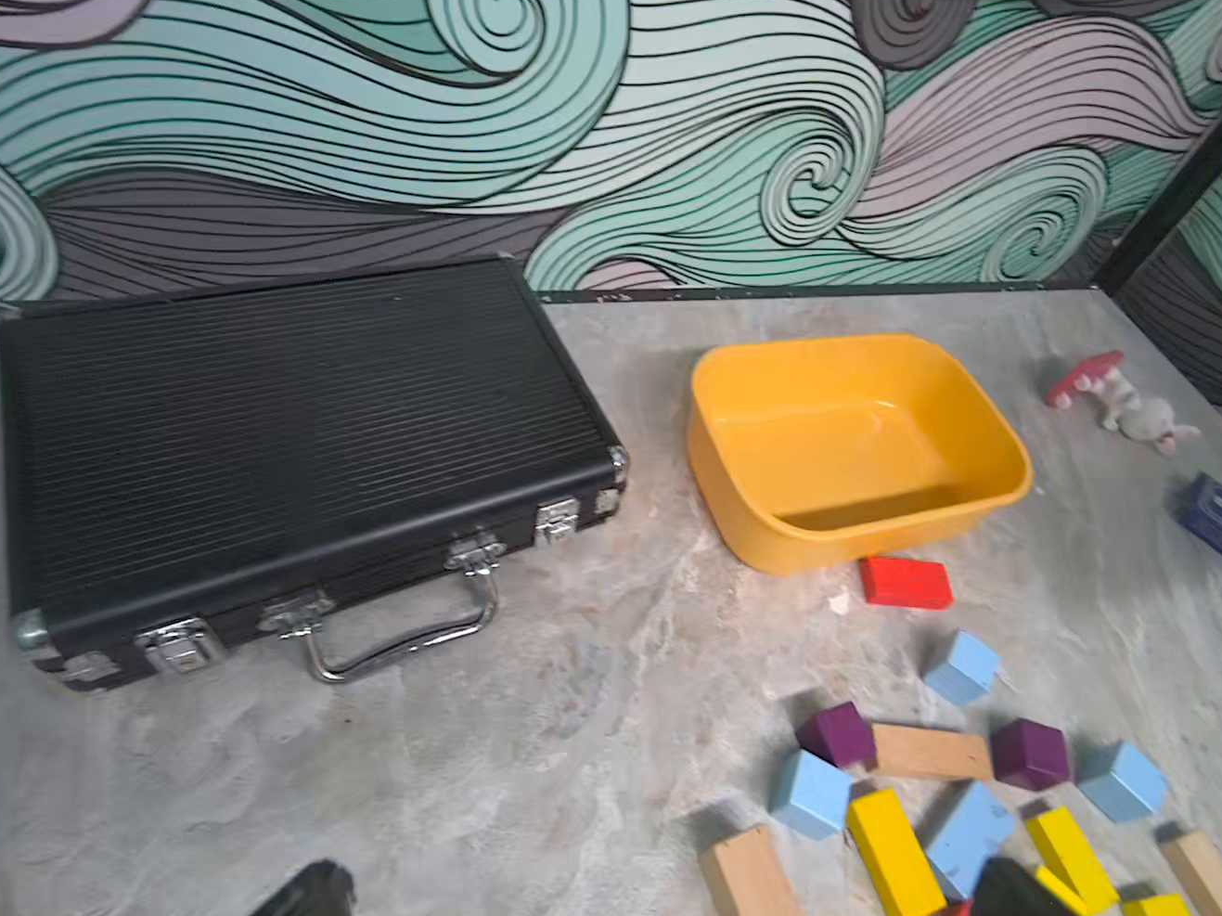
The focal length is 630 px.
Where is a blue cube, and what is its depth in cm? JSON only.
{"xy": [810, 803], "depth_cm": 32.9}
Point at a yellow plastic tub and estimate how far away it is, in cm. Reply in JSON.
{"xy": [853, 447], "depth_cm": 52.0}
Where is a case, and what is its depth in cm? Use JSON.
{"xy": [272, 451], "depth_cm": 33.4}
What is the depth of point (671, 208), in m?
0.567
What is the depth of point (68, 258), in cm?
43.3
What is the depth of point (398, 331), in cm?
39.7
